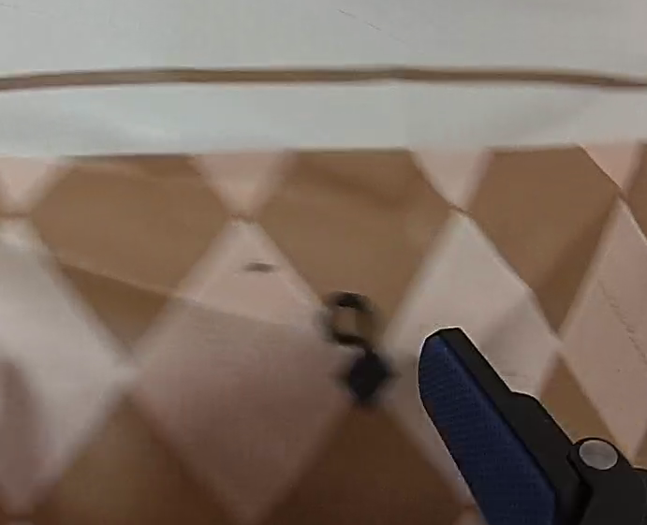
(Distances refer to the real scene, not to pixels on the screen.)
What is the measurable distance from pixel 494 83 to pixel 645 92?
0.221 ft

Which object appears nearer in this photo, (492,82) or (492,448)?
(492,448)

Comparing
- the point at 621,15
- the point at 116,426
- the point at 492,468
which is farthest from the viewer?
the point at 621,15

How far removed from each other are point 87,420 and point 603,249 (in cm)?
15.6

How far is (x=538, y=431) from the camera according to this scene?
0.289 feet

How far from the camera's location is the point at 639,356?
0.165 meters

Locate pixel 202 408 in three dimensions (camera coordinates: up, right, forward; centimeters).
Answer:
(-3.7, -2.9, 14.0)

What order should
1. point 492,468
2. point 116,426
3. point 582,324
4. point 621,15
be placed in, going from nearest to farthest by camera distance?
point 492,468
point 116,426
point 582,324
point 621,15

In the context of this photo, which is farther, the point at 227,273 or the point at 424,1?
the point at 424,1

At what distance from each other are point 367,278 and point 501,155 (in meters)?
0.056

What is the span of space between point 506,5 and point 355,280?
106mm

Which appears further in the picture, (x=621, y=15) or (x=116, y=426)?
(x=621, y=15)

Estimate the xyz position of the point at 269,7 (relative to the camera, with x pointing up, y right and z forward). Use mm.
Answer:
(75, -14, 158)

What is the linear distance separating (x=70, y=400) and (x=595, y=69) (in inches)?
7.58

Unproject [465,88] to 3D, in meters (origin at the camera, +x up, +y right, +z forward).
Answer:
(0.050, 0.045, 0.165)

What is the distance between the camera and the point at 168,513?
0.135 m

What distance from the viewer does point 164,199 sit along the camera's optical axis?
145 millimetres

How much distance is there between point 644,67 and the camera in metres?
0.182

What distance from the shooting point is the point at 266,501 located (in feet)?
0.458

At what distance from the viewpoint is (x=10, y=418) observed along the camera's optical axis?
13.0 cm

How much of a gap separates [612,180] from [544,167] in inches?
1.12

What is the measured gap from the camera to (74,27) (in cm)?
14.6

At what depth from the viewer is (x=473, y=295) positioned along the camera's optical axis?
0.514 feet
